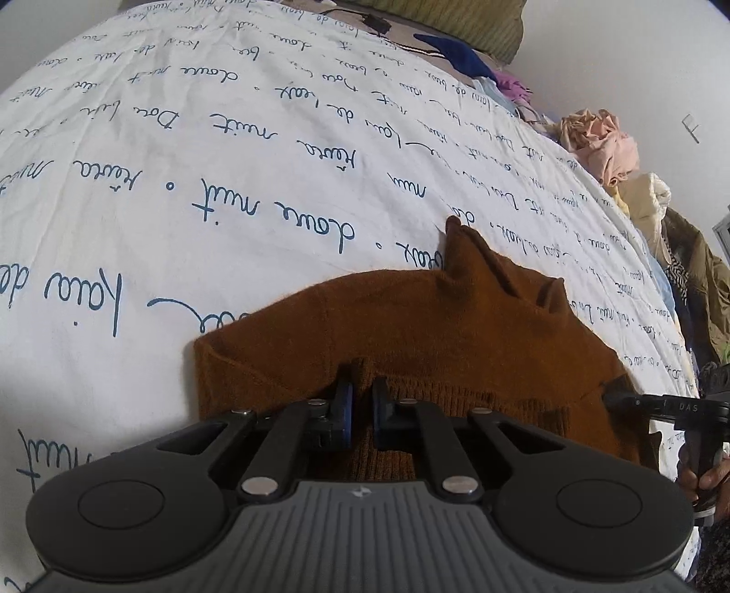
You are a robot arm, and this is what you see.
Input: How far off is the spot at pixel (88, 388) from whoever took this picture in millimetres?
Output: Roughly 95 mm.
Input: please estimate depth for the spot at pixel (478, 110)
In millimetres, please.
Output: Roughly 425 mm.
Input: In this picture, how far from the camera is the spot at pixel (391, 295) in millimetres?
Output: Roughly 190 mm.
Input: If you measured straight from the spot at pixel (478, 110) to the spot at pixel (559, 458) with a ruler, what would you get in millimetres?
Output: Roughly 500 mm.
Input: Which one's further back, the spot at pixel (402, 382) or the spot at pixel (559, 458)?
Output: The spot at pixel (402, 382).
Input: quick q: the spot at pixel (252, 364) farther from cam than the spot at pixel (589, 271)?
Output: No.
